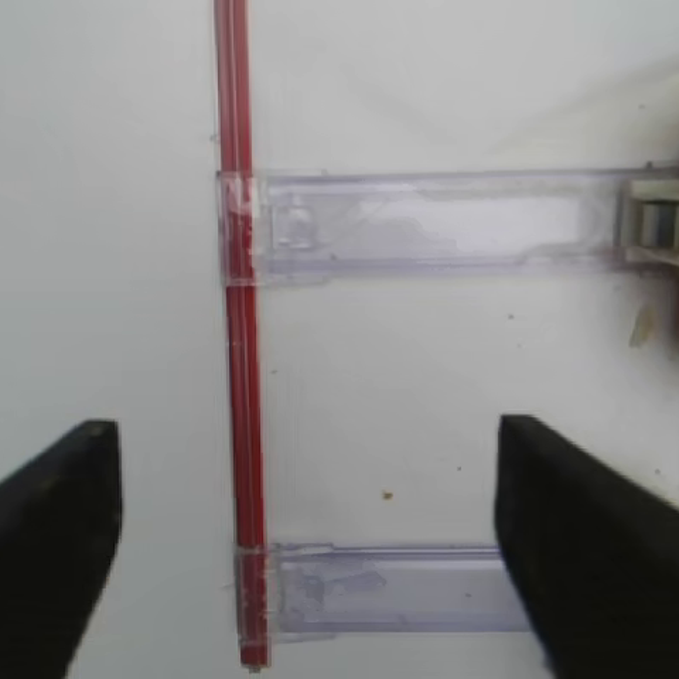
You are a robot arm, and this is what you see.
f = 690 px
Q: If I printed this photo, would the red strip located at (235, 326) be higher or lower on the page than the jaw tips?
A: higher
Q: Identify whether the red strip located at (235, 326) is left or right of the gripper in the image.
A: left
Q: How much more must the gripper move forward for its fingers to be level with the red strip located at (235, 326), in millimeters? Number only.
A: 124
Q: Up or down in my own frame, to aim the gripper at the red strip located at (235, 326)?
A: down
